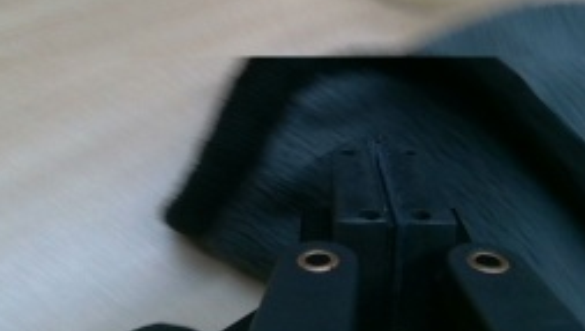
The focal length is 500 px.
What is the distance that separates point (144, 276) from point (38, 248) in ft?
0.102

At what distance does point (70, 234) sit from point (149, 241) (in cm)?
2.9

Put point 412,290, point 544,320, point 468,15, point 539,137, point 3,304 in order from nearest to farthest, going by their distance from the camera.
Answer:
point 544,320, point 412,290, point 3,304, point 539,137, point 468,15

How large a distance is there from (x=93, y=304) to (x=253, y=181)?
4.2cm

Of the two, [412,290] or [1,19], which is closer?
[412,290]

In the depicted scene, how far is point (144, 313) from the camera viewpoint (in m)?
0.100

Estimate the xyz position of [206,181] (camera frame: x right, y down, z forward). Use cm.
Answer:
(-1.8, 0.3, 10.7)

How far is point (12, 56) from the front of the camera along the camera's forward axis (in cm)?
13.6

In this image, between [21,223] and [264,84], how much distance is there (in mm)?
65

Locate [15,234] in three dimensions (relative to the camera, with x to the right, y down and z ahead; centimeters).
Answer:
(-6.1, 1.5, 11.4)

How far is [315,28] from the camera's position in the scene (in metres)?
0.153

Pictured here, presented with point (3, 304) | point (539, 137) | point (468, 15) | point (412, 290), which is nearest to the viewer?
point (412, 290)

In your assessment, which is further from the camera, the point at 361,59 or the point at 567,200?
the point at 361,59

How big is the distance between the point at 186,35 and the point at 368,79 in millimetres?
54

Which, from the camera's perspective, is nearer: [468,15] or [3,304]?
[3,304]

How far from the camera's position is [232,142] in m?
0.115

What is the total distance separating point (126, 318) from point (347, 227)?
57 mm

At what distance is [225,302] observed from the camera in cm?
9.5

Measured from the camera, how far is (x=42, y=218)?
0.381 ft

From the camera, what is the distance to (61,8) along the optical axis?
0.146m

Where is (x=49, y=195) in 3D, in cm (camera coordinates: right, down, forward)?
(-5.6, 0.7, 11.9)

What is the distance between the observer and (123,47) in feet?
0.464

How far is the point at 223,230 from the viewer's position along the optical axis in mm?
100
